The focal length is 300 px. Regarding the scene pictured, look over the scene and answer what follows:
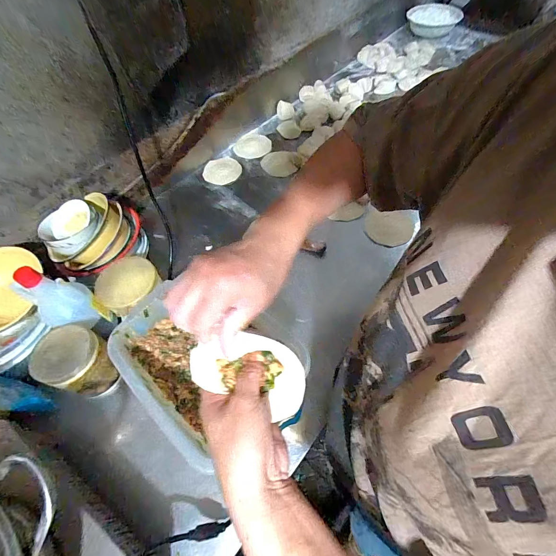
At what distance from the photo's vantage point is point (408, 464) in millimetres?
207

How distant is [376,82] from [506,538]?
1.269m

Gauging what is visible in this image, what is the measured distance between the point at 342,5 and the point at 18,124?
109.0 cm

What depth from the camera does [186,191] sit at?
2.865 feet

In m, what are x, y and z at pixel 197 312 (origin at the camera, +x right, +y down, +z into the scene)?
(-0.064, 0.027, 0.245)

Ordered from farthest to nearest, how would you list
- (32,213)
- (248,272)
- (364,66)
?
(364,66)
(32,213)
(248,272)

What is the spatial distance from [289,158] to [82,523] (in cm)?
89.5

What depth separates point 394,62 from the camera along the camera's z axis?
44.93 inches

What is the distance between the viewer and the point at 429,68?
44.01 inches

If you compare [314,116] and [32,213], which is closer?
[32,213]

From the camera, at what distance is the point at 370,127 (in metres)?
0.337

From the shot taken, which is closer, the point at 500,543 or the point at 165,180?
the point at 500,543

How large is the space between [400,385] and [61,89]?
76.0 cm

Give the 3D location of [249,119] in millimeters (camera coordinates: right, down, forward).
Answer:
(-91, -521, 987)

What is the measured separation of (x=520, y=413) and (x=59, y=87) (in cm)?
81.5

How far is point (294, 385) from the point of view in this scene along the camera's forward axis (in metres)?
0.292

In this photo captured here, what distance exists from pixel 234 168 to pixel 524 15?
151.0 cm

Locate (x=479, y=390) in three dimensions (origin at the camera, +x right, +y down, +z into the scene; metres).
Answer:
(0.126, 0.070, 0.190)

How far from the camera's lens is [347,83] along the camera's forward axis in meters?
1.097

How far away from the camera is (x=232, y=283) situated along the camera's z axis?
0.246m

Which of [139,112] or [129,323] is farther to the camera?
[139,112]

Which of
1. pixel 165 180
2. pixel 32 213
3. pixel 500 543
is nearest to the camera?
pixel 500 543

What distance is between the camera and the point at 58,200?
0.695 meters
